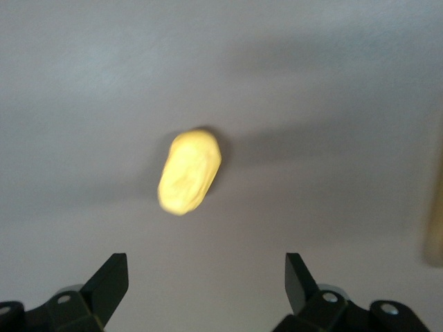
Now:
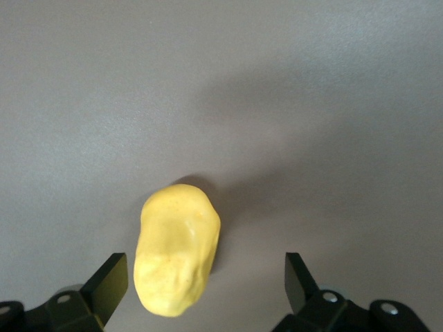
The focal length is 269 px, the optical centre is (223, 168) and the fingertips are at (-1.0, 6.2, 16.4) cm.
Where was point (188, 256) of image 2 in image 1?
[198, 178]
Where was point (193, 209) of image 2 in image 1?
[209, 150]
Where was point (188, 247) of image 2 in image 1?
[200, 172]
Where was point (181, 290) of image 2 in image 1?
[189, 197]
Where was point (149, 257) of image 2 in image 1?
[172, 174]
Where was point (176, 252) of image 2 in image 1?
[191, 174]
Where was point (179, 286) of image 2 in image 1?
[189, 195]
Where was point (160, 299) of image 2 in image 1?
[174, 201]
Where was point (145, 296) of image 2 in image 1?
[165, 197]
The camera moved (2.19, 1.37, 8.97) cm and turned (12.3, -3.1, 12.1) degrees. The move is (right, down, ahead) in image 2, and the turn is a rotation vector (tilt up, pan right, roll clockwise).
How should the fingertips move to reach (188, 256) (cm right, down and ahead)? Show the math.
Match in image 1: (198, 178)
Lens distortion: small
Without the rotation = (198, 178) rotated by (-12.3, 3.1, -12.1) degrees = (221, 240)
Disparity in x = 221 - 188 = 33 px
Pixels from centre = 221 - 223 = -2 px
Depth = (focal length * move right - pixels from centre * move ahead) / disparity = (269 * 2.19 - (-2) * 8.97) / 33 = (589.11 - (-17.94)) / 33 = 607.05 / 33 = 18.4 cm
Right of the camera = (x - centre x) * depth / focal length = (188 - 223) * 18.4 / 269 = -2.4 cm
Down from the camera = (y - centre y) * depth / focal length = (256 - 168) * 18.4 / 269 = 6.0 cm
From the fingertips = (right, down, depth) - fingertips = (-2.4, 6.0, 18.4) - (-1.0, 6.2, 16.4) = (-1.4, -0.2, 2.0) cm
Between the fingers? no
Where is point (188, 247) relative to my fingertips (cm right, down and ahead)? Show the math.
Match in image 1: (200, 172)
Lens distortion: small
Without the rotation = (200, 172) rotated by (-12.3, 3.1, -12.1) degrees = (222, 234)
Disparity in x = 222 - 188 = 34 px
Pixels from centre = 222 - 223 = -1 px
Depth = (focal length * move right - pixels from centre * move ahead) / disparity = (269 * 2.19 - (-1) * 8.97) / 34 = (589.11 - (-8.97)) / 34 = 598.08 / 34 = 17.6 cm
Right of the camera = (x - centre x) * depth / focal length = (188 - 223) * 17.6 / 269 = -2.3 cm
Down from the camera = (y - centre y) * depth / focal length = (247 - 168) * 17.6 / 269 = 5.2 cm
From the fingertips = (right, down, depth) - fingertips = (-2.3, 5.2, 17.6) - (-1.0, 6.2, 16.4) = (-1.3, -1.0, 1.2) cm
Between the fingers? maybe
